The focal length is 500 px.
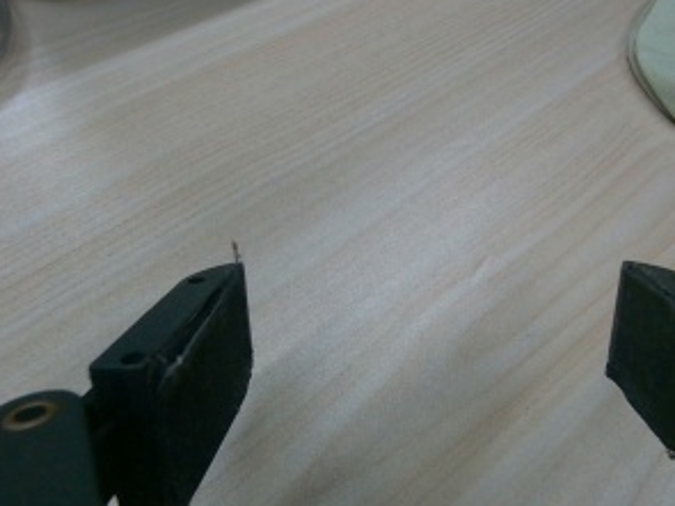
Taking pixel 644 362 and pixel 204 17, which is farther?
pixel 204 17

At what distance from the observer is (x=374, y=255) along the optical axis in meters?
0.14

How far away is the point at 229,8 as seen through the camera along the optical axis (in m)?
0.18

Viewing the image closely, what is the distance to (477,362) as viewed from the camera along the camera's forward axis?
0.399ft

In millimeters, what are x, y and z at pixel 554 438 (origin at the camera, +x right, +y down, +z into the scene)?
(52, 44, 113)

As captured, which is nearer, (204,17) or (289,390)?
(289,390)

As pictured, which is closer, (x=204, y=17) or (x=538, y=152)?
(x=538, y=152)

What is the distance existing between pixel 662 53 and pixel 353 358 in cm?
16.5

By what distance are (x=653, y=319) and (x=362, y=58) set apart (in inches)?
5.24

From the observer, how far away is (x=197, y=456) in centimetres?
7.3

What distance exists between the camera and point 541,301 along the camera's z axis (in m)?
0.13

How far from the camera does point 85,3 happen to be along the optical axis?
184 mm

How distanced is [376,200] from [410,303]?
3.4cm

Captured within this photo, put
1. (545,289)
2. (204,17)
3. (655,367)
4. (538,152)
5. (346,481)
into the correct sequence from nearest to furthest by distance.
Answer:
(655,367) < (346,481) < (545,289) < (538,152) < (204,17)

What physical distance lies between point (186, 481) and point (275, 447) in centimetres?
4.5

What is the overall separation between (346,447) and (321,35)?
5.50 inches

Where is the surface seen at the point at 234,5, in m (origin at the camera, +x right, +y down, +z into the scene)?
(-0.037, -0.090, 0.186)

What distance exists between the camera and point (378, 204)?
0.475 ft

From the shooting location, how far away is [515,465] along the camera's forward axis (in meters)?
0.11

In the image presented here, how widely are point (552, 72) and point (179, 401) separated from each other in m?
0.17

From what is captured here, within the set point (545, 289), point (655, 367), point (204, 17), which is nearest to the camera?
point (655, 367)

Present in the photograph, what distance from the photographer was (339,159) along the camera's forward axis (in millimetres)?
153

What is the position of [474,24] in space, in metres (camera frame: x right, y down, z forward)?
(0.053, -0.088, 0.186)
